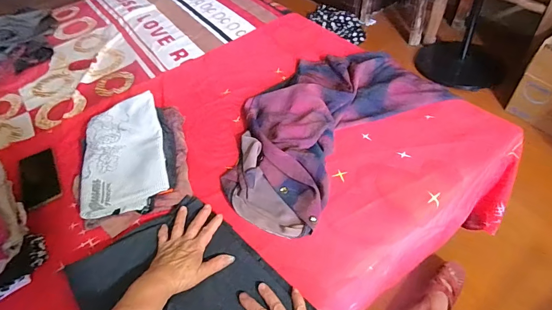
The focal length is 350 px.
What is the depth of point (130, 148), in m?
0.702
